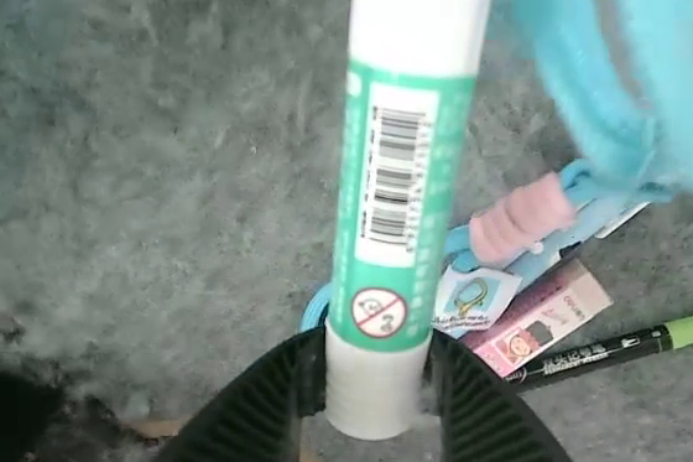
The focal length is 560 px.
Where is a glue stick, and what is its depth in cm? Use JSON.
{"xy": [404, 170], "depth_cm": 9.4}
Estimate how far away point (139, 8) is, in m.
0.170
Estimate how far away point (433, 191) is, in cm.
9.7
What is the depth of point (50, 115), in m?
0.184
